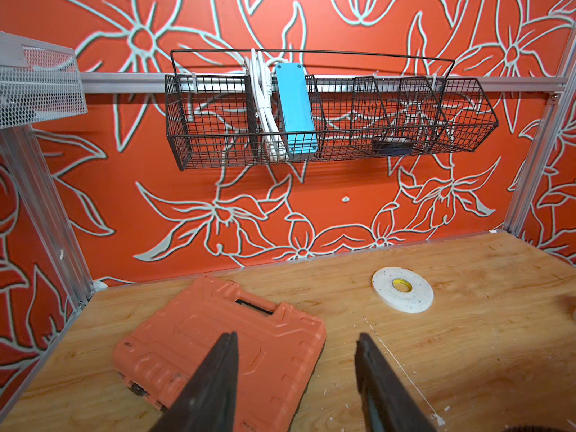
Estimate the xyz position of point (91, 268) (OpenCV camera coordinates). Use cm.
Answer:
(-43.6, 10.9, 56.3)

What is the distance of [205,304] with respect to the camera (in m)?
0.429

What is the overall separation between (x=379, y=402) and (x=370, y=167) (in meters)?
0.589

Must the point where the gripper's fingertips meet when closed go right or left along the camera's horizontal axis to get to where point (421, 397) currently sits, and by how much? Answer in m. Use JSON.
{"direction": "right", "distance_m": 0.182}

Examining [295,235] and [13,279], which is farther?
[295,235]

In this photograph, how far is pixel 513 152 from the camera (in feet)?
2.206

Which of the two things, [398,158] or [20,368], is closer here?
[20,368]

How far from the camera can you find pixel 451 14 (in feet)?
1.605

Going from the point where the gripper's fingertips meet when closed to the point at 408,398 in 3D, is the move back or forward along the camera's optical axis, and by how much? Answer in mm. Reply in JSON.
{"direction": "back", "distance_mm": 30}

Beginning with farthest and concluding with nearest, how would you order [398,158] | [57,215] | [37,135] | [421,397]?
1. [398,158]
2. [57,215]
3. [37,135]
4. [421,397]

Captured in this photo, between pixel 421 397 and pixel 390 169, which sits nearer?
pixel 421 397

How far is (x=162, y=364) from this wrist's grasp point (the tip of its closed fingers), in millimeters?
325

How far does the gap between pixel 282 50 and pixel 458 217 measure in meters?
0.670

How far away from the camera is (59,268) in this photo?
1.675ft

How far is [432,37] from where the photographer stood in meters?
0.500

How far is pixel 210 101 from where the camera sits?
47.6cm

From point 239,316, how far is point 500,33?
79.9 cm

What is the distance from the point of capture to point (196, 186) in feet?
1.772

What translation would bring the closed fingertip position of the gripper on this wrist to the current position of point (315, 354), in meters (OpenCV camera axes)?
(0.037, 0.138, 0.256)

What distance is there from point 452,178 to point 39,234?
962 millimetres

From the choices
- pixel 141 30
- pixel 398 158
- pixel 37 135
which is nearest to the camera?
pixel 141 30

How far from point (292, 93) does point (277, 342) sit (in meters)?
0.372

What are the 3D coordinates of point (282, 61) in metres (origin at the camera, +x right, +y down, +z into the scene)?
(-0.011, -0.280, 0.460)

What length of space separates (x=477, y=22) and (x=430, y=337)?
0.630m

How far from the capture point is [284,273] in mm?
588

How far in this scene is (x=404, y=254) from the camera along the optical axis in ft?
2.091

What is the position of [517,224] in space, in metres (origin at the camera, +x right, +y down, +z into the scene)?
(0.745, 0.025, 0.751)
